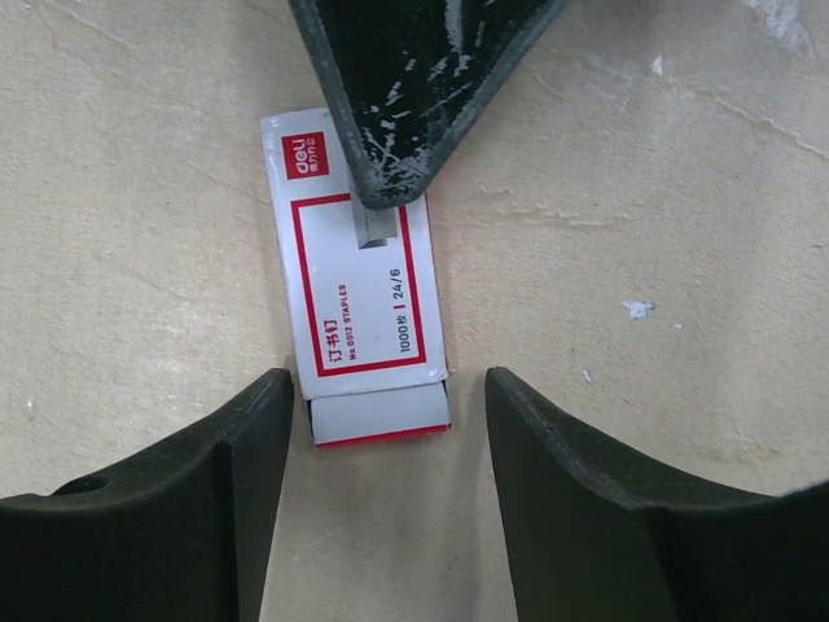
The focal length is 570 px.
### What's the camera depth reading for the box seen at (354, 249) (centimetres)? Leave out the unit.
13.4

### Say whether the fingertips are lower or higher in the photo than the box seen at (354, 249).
lower

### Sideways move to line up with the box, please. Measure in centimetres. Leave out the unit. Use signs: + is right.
-0.8

